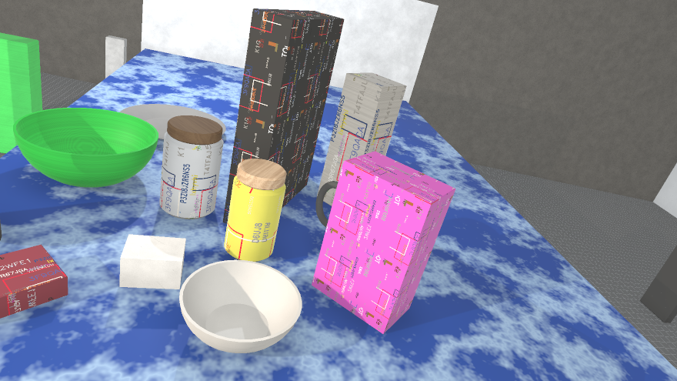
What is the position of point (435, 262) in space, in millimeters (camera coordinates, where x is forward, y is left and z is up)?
(646, -141, -105)

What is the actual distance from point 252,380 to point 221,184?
1.236 ft

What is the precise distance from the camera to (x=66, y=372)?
357 millimetres

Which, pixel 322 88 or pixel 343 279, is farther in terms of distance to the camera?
pixel 322 88

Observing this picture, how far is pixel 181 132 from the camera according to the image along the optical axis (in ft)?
1.76

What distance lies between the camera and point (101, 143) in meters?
0.68

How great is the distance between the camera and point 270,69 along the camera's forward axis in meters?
0.51

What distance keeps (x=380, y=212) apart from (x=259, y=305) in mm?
162

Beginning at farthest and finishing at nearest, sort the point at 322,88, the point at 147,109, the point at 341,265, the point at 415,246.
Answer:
1. the point at 147,109
2. the point at 322,88
3. the point at 341,265
4. the point at 415,246

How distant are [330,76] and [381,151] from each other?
143mm

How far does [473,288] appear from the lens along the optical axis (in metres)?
0.61

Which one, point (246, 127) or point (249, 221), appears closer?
point (249, 221)

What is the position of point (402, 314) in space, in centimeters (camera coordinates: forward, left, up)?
(51.8, -7.6, -14.6)

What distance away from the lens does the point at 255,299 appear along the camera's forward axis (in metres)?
0.47

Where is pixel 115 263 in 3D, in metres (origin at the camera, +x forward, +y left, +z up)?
(0.485, 0.246, -0.080)

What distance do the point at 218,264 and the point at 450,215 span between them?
0.48 m

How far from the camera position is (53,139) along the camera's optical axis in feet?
2.10

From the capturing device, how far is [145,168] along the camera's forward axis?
693 mm

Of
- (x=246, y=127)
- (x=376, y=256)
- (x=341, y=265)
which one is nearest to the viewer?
(x=376, y=256)

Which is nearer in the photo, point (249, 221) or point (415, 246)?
point (415, 246)

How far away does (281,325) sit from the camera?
44.0 centimetres

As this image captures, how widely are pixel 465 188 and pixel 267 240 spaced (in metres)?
0.55

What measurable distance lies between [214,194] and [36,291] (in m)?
0.24
